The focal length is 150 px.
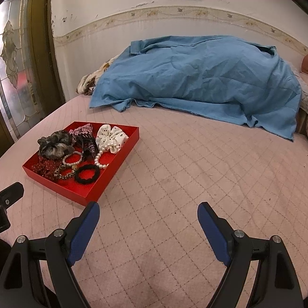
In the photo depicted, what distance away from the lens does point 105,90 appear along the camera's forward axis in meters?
0.617

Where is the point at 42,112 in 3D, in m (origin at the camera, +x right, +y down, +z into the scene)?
(-0.874, -0.345, 0.871)

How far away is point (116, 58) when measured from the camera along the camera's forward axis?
0.704 m

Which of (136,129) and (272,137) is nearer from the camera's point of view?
(136,129)

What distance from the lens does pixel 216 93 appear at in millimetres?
502

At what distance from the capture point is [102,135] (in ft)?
1.184

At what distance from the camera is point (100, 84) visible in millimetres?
631

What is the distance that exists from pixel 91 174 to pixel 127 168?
0.260 feet

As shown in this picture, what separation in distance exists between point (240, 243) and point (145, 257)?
0.149 m

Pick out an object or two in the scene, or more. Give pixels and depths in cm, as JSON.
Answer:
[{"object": "bed", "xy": [198, 177], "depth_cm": 28.5}]

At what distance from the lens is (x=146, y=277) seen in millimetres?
137

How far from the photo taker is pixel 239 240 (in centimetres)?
6.1

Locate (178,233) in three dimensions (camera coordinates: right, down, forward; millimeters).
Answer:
(38, 118, 192)

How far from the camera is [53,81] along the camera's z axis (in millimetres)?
884

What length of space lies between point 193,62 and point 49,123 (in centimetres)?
68.9

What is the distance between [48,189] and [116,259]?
212 mm

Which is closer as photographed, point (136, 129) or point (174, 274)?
point (174, 274)

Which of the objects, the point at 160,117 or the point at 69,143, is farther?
the point at 160,117
